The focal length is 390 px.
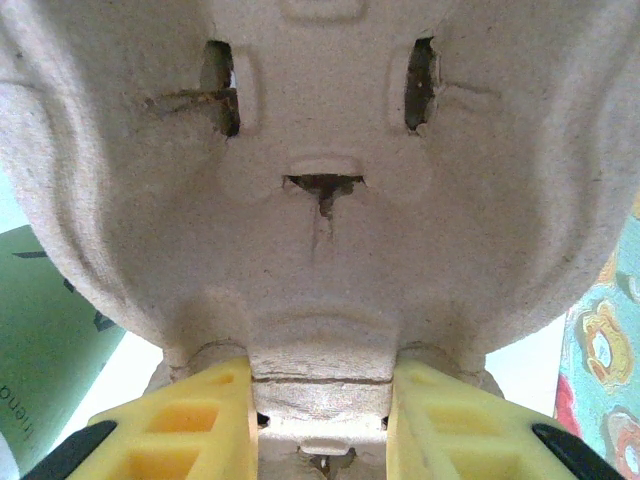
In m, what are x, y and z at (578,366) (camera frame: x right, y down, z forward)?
(0.119, 0.058, 0.177)

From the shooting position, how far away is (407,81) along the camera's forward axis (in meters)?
0.093

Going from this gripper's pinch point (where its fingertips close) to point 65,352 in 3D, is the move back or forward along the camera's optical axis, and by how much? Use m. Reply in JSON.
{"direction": "forward", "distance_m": 0.034}

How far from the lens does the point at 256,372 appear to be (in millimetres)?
82

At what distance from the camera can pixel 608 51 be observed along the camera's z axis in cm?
5.4

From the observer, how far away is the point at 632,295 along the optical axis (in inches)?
5.24

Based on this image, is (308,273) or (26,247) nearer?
(308,273)

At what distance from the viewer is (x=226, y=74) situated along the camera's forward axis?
95mm

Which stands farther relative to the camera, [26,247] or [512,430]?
[26,247]

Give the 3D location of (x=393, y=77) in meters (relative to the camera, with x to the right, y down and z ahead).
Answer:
(0.018, -0.038, 0.092)

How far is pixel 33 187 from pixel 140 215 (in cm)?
1.9

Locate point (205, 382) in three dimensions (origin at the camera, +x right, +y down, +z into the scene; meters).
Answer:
(-0.022, 0.028, 0.078)

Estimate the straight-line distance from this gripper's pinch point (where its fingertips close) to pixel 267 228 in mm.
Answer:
39

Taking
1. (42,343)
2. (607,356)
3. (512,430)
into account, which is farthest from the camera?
(607,356)

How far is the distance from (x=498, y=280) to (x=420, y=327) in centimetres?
1.9

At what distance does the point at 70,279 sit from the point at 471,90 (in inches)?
3.43

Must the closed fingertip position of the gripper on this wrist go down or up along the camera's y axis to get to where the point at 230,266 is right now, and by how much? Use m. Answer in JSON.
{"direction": "up", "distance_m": 0.028}

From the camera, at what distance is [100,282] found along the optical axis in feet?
0.249

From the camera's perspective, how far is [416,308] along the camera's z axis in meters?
0.082

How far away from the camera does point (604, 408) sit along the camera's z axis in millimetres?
157

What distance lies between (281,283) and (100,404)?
0.202 metres

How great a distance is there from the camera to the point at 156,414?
0.067m

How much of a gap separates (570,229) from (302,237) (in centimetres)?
5.3

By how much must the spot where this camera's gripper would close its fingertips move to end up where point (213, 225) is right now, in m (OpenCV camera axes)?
(-0.027, -0.037, 0.002)

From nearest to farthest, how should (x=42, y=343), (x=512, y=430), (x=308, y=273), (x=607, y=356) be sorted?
(x=512, y=430)
(x=308, y=273)
(x=42, y=343)
(x=607, y=356)

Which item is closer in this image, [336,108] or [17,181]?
[17,181]

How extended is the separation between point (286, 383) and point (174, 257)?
0.119 ft
